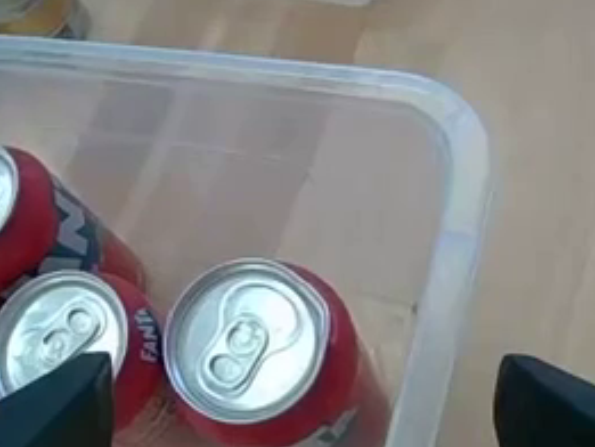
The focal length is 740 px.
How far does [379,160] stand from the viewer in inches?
15.42

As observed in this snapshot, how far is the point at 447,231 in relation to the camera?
0.686ft

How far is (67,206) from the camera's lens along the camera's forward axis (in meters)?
0.30

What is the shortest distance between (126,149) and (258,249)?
0.348ft

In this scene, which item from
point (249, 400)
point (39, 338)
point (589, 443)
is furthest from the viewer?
point (39, 338)

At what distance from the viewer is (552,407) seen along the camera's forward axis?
0.09 meters

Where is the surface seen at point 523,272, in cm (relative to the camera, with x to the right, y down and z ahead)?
(10.3, 2.3, 35.3)

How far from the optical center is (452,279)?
0.20m

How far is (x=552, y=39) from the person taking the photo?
0.40 metres

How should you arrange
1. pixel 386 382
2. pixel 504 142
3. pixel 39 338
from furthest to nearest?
pixel 504 142 → pixel 386 382 → pixel 39 338

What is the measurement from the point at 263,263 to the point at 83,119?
9.68 inches

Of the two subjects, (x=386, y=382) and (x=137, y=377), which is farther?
(x=386, y=382)

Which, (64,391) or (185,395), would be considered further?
(185,395)

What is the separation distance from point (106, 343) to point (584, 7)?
1.013 ft

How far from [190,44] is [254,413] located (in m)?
0.29

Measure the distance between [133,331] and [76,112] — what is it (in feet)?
0.79

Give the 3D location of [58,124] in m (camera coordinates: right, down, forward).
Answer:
(-0.147, -0.061, 0.442)

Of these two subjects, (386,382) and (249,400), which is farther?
(386,382)

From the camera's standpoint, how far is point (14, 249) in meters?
0.27

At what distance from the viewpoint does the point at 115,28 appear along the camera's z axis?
1.528 feet

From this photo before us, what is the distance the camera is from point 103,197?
1.359 feet

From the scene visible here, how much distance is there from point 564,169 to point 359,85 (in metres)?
0.18

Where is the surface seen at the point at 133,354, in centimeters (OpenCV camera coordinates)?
(-5.5, 4.3, 23.8)
